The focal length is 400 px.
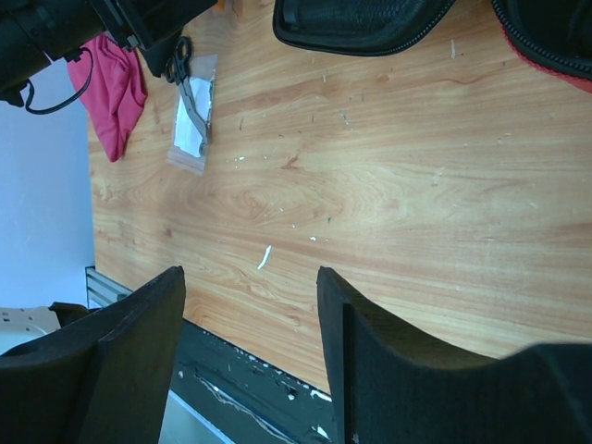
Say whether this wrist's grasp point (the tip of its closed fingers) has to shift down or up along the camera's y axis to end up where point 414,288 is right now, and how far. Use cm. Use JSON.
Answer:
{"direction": "down", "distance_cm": 2.8}

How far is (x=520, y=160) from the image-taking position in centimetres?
23.2

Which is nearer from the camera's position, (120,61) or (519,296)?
(519,296)

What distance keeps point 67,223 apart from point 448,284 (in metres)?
0.787

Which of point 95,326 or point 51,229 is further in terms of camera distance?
point 51,229

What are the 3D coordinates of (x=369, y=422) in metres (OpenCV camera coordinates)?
(0.013, 0.037, 0.074)

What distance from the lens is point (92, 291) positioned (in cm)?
82.4

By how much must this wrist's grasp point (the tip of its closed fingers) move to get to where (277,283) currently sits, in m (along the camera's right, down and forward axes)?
(-0.002, 0.041, 0.242)

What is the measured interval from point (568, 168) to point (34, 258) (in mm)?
874

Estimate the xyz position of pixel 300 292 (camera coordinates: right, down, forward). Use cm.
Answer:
(0.3, 6.5, 36.9)

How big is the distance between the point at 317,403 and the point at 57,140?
72.7cm

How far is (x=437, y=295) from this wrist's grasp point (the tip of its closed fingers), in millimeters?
171

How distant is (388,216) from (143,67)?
454 millimetres

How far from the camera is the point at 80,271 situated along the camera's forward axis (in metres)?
0.830

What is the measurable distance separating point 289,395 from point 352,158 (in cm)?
24.0

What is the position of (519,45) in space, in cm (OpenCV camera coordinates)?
(8.2, -6.5, 15.2)

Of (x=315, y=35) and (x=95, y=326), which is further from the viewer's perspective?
(x=315, y=35)

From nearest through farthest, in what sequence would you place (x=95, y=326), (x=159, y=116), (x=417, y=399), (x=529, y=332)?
(x=417, y=399) → (x=95, y=326) → (x=529, y=332) → (x=159, y=116)

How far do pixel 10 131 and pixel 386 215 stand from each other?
2.484 feet

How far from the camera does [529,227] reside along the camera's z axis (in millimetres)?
232

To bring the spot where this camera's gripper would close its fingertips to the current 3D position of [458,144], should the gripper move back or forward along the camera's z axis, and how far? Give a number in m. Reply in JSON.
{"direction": "forward", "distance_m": 0.107}

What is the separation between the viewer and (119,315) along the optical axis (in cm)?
9.0

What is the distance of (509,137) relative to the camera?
0.235 m

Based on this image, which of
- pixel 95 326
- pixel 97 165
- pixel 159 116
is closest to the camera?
pixel 95 326

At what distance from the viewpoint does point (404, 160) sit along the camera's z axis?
0.282 m

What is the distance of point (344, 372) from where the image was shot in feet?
0.316

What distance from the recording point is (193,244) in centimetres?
50.3
